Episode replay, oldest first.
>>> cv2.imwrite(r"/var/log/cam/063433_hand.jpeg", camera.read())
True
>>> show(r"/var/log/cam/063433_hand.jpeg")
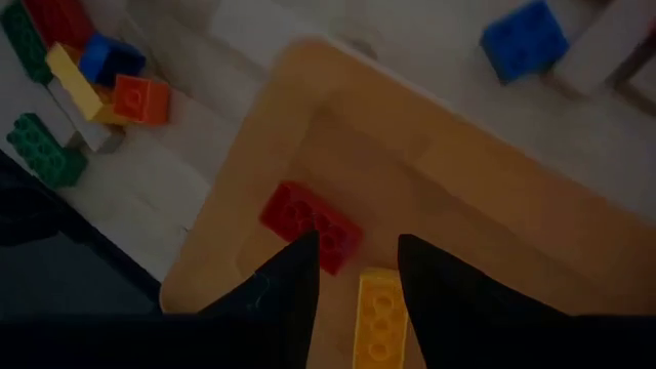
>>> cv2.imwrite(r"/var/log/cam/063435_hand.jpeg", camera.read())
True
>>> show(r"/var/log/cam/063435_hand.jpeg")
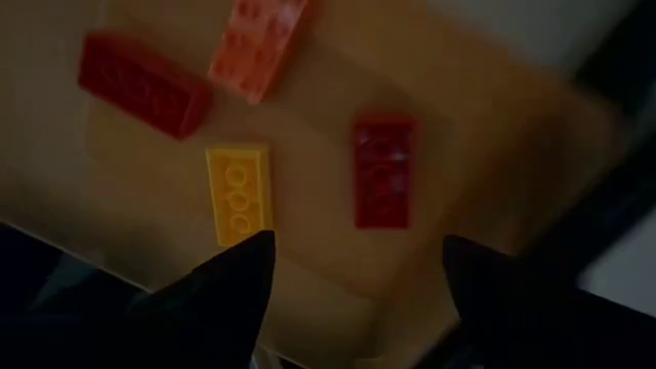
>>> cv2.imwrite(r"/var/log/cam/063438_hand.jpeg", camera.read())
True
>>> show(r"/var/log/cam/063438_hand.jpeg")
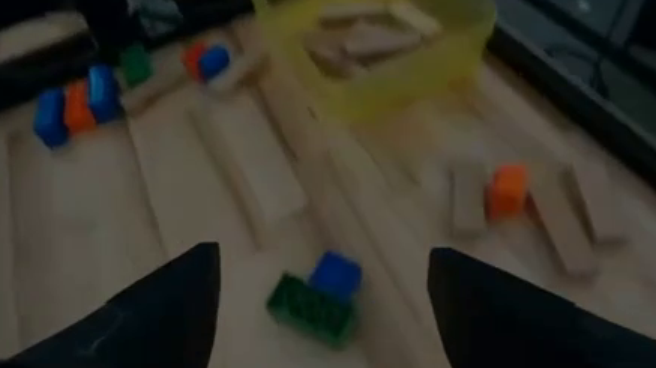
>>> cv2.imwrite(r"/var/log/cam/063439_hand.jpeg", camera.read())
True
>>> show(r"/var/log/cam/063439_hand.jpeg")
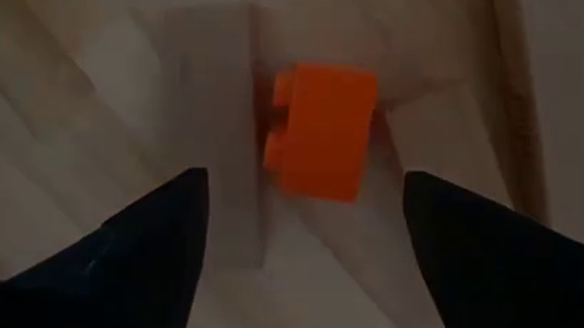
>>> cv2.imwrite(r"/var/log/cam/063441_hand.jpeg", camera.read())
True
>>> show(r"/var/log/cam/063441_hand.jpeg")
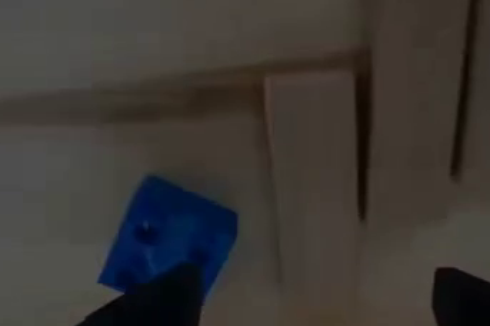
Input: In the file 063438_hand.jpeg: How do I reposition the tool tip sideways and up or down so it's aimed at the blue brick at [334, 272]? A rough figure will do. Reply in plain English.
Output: For a straight-on approach to the blue brick at [334, 272], shift the end effector 0.03 meters right and 0.14 meters down.
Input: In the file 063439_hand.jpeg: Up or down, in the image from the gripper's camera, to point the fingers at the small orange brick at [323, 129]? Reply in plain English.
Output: Pointing the TCP at the small orange brick at [323, 129] means moving it in the image up.
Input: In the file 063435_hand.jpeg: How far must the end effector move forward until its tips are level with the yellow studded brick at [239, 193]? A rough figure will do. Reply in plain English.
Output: Along the tool axis, the yellow studded brick at [239, 193] sits beyond the tool tip by 0.09 meters.
